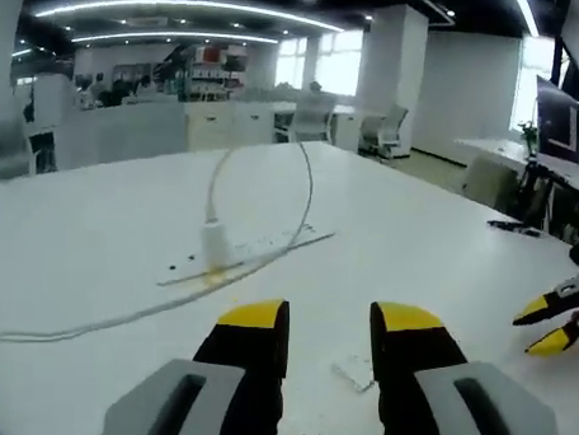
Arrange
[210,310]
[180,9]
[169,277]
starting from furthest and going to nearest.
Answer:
[180,9] → [169,277] → [210,310]

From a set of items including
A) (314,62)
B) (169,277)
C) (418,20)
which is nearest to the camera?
(169,277)

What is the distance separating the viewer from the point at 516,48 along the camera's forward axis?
2.369 metres

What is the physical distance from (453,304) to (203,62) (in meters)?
5.263

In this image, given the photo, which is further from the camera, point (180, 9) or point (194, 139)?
point (180, 9)

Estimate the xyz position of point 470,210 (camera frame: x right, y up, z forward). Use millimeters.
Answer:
(383, 8, 479)

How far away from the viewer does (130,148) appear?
879 mm

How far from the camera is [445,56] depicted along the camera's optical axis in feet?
11.503

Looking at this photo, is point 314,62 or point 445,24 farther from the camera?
point 314,62

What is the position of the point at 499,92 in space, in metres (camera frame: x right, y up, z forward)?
(3.235, 1.919, 2.879)

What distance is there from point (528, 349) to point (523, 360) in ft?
0.056

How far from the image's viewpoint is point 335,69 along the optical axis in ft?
15.420

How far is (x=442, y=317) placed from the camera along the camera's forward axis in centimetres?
24.7

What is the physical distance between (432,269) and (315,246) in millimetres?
167

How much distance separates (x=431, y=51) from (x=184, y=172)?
5054mm

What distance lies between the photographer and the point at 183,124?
0.947 metres

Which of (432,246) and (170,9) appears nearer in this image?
(432,246)

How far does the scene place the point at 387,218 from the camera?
17.66 inches

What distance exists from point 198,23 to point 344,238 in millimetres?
5481

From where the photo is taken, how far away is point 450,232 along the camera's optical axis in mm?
405

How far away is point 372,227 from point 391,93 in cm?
386.7

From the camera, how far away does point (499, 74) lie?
9.128ft

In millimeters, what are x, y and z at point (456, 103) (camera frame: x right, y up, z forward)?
(2786, 1902, 3587)
